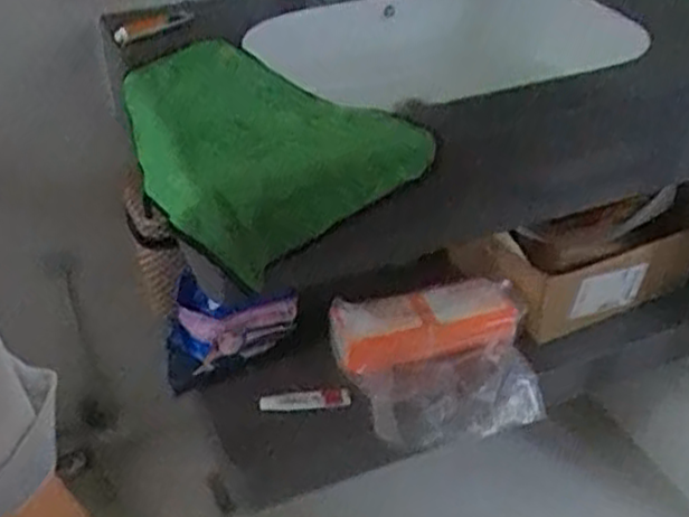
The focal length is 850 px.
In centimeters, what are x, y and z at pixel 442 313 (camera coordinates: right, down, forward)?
(14.6, 8.2, 126.3)

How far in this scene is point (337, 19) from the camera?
120.0cm

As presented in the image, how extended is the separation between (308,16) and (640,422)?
95.6 cm

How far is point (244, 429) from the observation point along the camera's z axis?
1.246m

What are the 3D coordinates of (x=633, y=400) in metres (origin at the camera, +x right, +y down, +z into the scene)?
(0.531, 0.260, 1.562)

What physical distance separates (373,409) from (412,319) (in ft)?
0.459

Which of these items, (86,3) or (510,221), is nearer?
(86,3)

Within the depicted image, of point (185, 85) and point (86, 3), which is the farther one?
point (86, 3)

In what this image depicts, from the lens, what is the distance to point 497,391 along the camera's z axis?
3.918 ft

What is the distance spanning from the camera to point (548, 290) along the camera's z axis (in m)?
1.184

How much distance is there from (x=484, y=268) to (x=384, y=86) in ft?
1.087

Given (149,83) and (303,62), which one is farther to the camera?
(303,62)

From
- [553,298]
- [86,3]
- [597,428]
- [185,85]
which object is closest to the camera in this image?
[185,85]

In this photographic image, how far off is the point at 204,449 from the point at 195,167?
53.1cm

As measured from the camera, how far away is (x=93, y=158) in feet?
3.966

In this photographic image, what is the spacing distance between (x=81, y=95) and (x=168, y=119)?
31.5 cm

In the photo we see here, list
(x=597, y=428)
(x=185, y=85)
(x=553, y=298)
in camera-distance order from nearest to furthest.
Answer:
1. (x=185, y=85)
2. (x=553, y=298)
3. (x=597, y=428)

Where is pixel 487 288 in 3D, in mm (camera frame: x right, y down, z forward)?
(208, 43, 1238)

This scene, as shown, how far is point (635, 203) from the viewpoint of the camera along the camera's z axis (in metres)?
1.255

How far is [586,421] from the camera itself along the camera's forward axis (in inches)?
63.39

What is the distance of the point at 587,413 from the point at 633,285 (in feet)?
1.179

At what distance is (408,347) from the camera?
4.041ft

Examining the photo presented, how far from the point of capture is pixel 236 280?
33.68 inches
